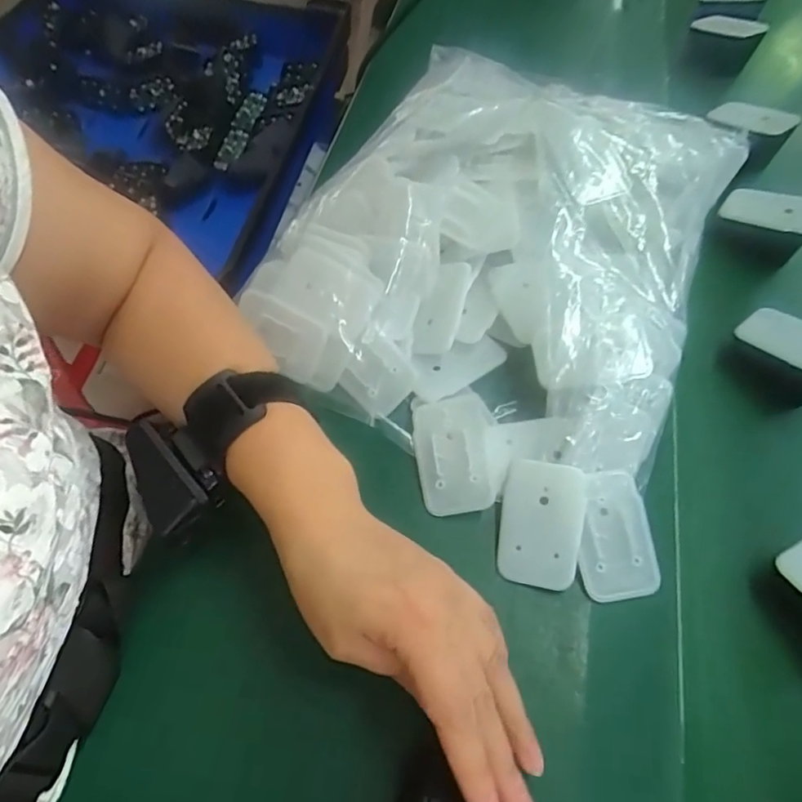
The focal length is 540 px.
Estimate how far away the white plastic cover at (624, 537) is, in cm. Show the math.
Endpoints: (598, 472), (624, 600)
Actual size ≈ 7.3 cm
Size in the image = √((624 − 598)² + (600 − 472)²) = 131 px
Depth = focal length × actual size ÷ size in the image = 540 × 7.3 ÷ 131 = 30.1 cm
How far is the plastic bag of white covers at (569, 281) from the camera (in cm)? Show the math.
Endpoints: (249, 280), (667, 410)
Actual size ≈ 30.0 cm
Size in the image = √((667 − 249)² + (410 − 280)²) = 438 px
Depth = focal length × actual size ÷ size in the image = 540 × 30.0 ÷ 438 = 37.0 cm
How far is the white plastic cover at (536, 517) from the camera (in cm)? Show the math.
Endpoints: (550, 462), (531, 586)
Actual size ≈ 7.1 cm
Size in the image = √((550 − 531)² + (586 − 462)²) = 125 px
Depth = focal length × actual size ÷ size in the image = 540 × 7.1 ÷ 125 = 30.7 cm
